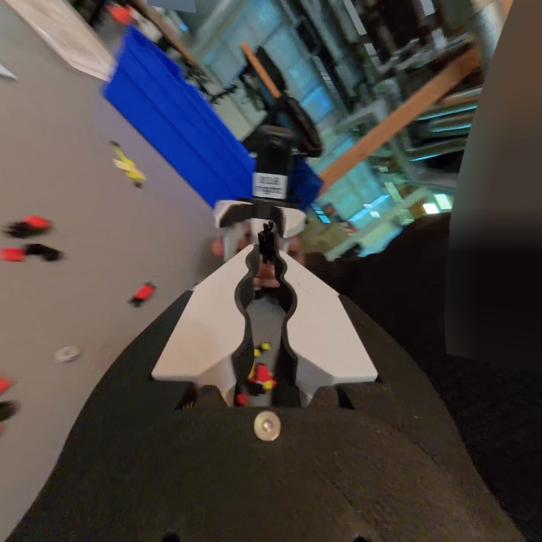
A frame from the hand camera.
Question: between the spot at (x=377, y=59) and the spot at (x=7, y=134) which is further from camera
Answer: the spot at (x=377, y=59)

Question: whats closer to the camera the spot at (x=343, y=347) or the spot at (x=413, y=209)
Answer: the spot at (x=343, y=347)

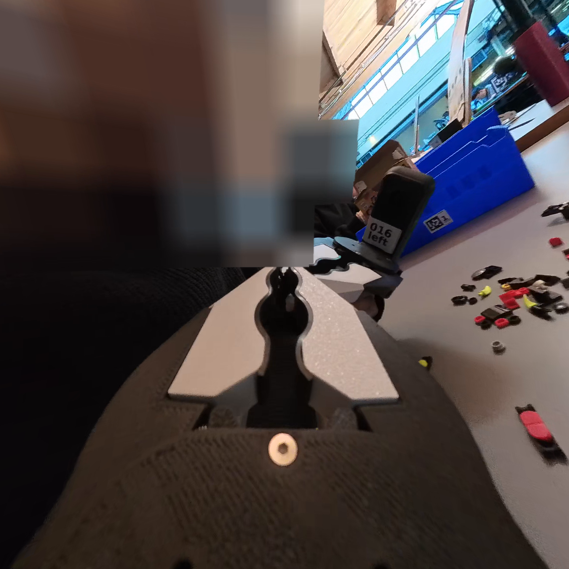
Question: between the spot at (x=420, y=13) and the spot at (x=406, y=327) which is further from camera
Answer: the spot at (x=420, y=13)

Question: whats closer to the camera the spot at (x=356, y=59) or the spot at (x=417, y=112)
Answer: the spot at (x=417, y=112)

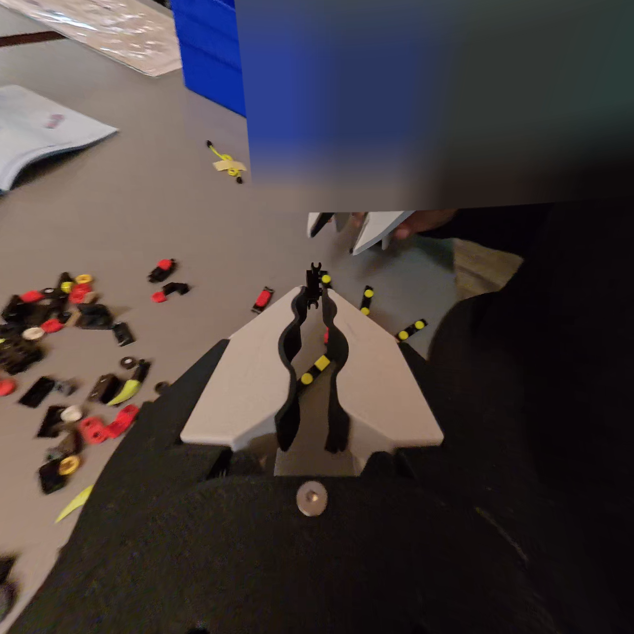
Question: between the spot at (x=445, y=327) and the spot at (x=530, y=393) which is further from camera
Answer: the spot at (x=445, y=327)

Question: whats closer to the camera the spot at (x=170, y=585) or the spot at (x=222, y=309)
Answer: the spot at (x=170, y=585)

